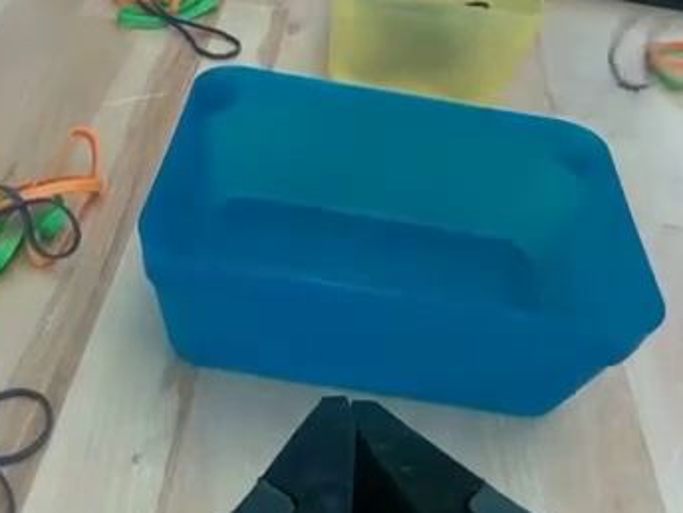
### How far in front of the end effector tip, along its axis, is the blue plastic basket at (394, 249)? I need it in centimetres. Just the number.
21.8

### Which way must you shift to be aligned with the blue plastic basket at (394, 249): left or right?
right

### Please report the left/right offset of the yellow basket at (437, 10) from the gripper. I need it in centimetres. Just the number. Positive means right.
+7.1

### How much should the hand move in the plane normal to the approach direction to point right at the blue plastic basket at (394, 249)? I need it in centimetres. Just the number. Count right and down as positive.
[+4.0, +2.8]

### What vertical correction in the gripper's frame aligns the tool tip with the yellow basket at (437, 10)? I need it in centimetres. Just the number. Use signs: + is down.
-8.8

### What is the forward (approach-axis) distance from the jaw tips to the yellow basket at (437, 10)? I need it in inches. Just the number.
12.1

